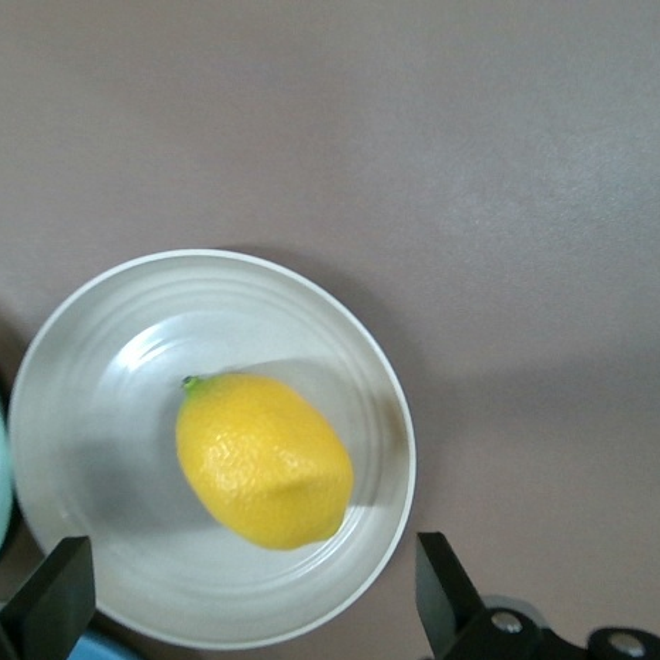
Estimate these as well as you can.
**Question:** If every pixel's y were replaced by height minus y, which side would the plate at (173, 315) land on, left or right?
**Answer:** left

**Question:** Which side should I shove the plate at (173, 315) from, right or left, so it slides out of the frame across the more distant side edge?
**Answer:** left

